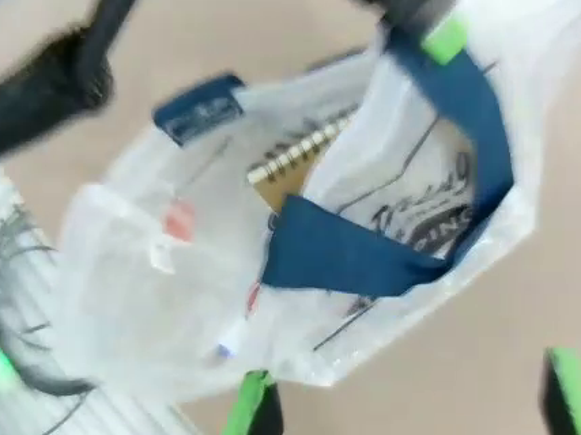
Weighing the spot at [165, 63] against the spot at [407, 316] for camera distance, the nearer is the spot at [407, 316].
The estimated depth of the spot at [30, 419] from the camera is 51 centimetres.
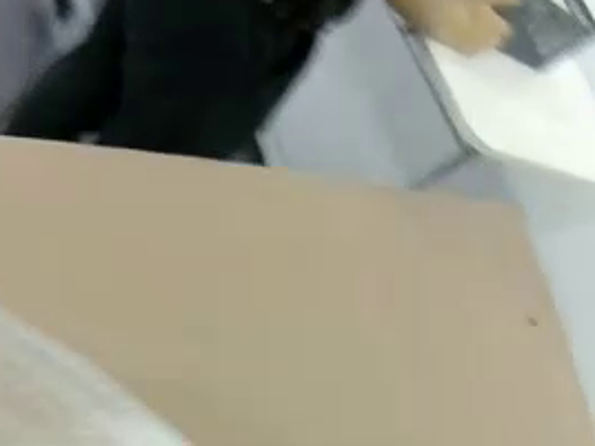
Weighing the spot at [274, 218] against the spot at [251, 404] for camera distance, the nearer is the spot at [251, 404].
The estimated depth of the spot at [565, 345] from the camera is 91 centimetres.
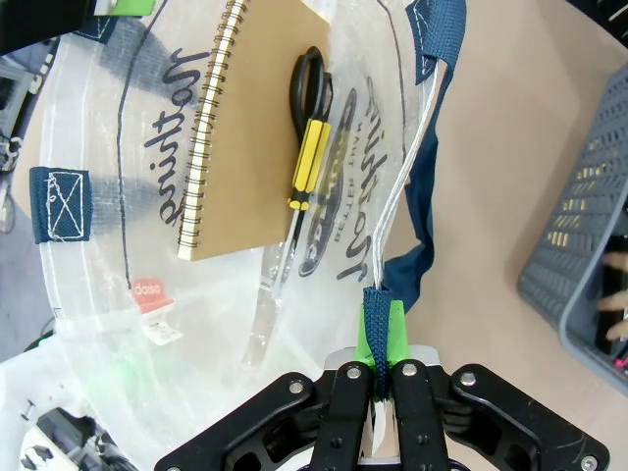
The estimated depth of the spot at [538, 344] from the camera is 31 centimetres.
